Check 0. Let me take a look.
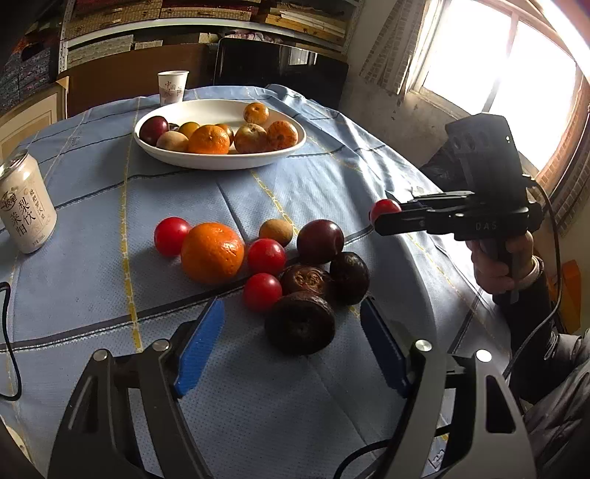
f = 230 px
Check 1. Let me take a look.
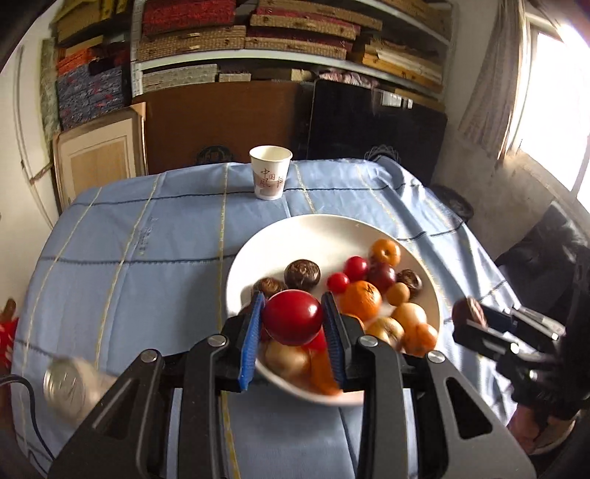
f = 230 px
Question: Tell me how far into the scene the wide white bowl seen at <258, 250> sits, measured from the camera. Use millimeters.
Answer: 276 millimeters.

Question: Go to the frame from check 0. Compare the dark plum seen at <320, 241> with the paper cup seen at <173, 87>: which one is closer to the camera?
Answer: Pretty sure it's the dark plum.

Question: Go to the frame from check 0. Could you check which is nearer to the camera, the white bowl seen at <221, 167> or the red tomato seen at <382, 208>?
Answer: The red tomato is closest.

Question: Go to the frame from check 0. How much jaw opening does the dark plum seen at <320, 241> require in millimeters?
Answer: Around 40 millimeters, I'd say.

